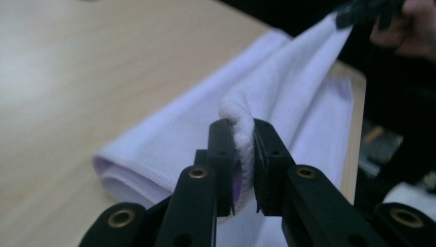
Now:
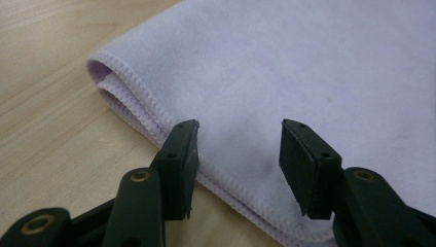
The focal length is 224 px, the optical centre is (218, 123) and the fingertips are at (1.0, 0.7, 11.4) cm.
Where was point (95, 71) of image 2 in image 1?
[97, 166]
